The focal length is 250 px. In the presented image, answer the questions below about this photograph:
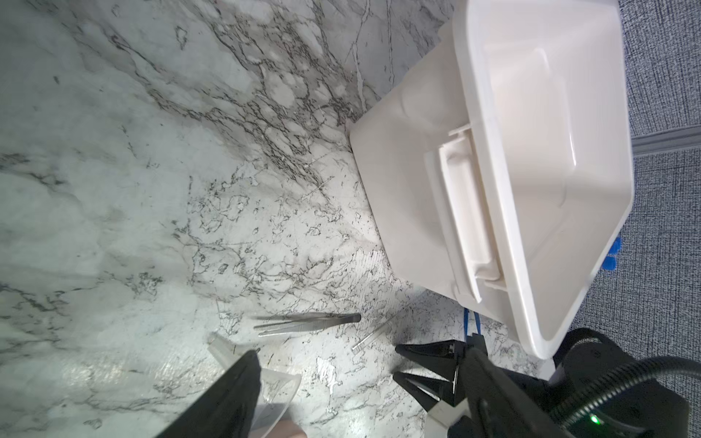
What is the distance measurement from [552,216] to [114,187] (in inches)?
19.20

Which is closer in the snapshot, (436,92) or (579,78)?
(436,92)

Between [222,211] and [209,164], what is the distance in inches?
1.52

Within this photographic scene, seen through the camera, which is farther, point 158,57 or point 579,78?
point 579,78

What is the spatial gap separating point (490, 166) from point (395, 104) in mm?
92

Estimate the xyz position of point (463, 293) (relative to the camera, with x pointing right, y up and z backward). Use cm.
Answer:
(8.3, -5.2, -20.0)

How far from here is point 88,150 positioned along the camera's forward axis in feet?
0.56

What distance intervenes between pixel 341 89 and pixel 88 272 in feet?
0.87

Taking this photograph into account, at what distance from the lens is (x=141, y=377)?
7.27 inches

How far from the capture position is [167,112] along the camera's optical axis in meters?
0.19

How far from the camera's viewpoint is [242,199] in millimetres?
222

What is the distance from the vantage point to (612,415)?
176mm

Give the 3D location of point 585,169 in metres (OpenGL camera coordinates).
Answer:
(0.331, 0.077, -0.361)

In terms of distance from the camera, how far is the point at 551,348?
17.9 cm

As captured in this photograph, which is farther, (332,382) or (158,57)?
(332,382)

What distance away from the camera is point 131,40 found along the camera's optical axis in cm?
18.1

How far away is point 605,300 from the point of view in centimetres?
64.6

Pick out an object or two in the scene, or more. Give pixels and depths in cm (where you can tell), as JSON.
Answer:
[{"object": "clear spouted vessel", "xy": [279, 383]}, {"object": "thin white rod", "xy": [373, 335], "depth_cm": 30.4}]
